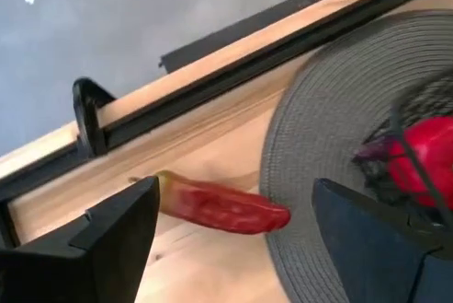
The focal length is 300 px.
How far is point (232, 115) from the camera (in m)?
0.298
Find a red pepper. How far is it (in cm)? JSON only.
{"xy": [220, 205], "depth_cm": 25.2}
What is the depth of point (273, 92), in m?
0.300
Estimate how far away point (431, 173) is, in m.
0.198
